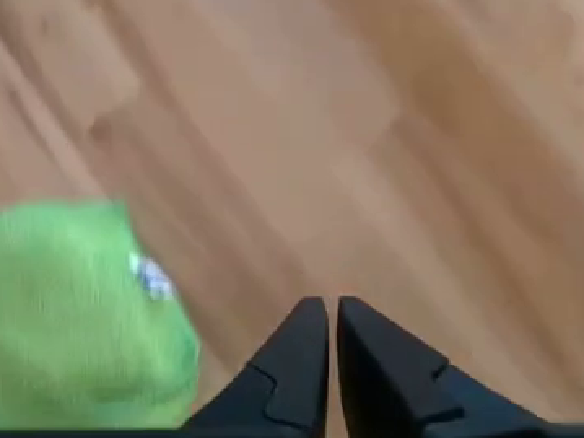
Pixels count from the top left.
does the camera sit more than 30 centimeters from point (90, 126)
Return a boolean.
=> false
does the camera sit more than 2.8 centimeters from point (243, 414)
Return a boolean.
=> true
does the camera sit more than 34 centimeters from point (508, 20)
Return a boolean.
=> false
does the camera sit more than 9 centimeters from point (459, 344)
Return a boolean.
=> true
does the camera sit more than 50 centimeters from point (381, 139)
Return a boolean.
=> false
does the camera sit more than 38 centimeters from point (498, 386)
Return a boolean.
=> false
What is the depth value of point (202, 315)? Answer in cm. Just the number.
=> 22.8
Estimate the true distance between point (498, 386) and point (243, 414). Answer in cm. Just the number.
=> 17.4
